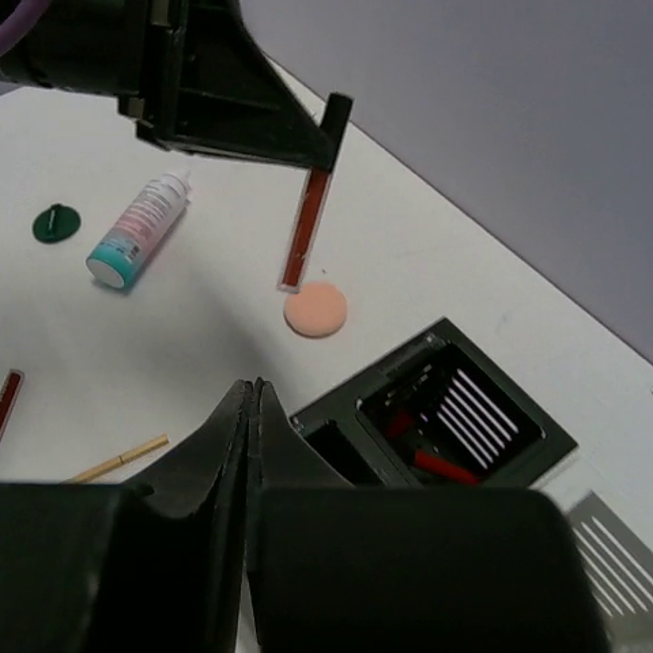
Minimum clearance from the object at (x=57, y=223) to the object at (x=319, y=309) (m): 0.248
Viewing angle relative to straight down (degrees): 33
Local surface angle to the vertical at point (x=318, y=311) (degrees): 88
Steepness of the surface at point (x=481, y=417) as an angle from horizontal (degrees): 89
